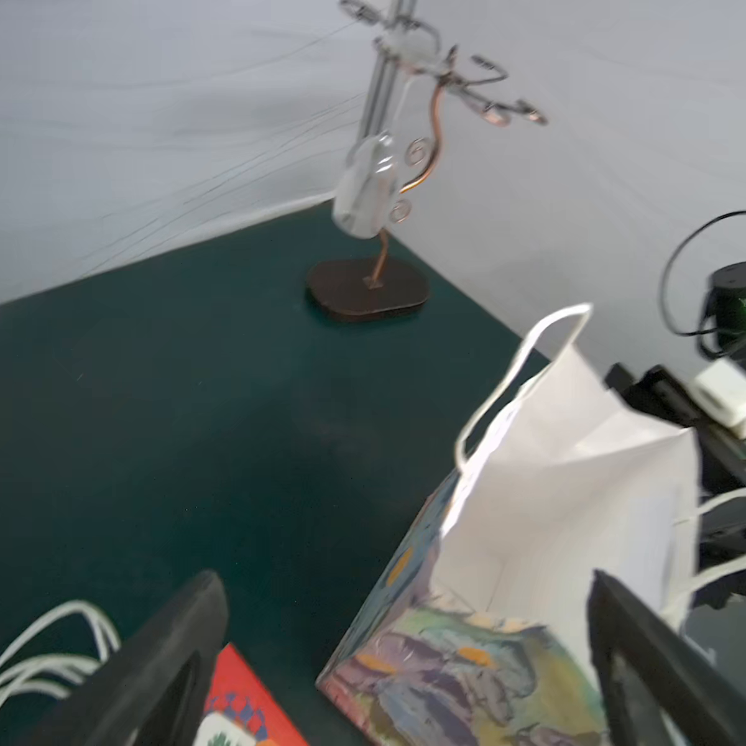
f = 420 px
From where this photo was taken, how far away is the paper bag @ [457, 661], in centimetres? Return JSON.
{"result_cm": 21.0}
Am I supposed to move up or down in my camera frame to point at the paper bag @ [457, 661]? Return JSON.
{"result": "down"}
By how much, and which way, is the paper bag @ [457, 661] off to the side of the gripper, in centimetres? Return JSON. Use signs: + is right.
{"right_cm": 2.7}
